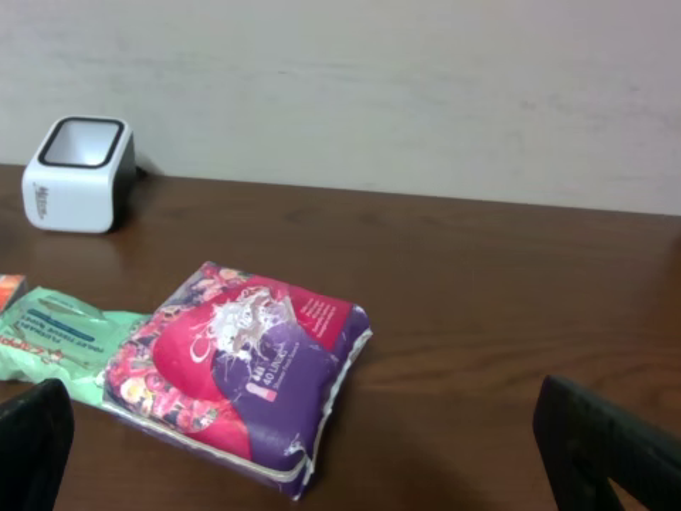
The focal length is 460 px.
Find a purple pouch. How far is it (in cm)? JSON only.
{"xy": [226, 371], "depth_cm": 24.5}
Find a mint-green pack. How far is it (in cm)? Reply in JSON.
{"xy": [53, 338], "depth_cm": 29.7}
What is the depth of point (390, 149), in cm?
58.5
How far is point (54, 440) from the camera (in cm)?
8.5
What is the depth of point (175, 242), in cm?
46.7
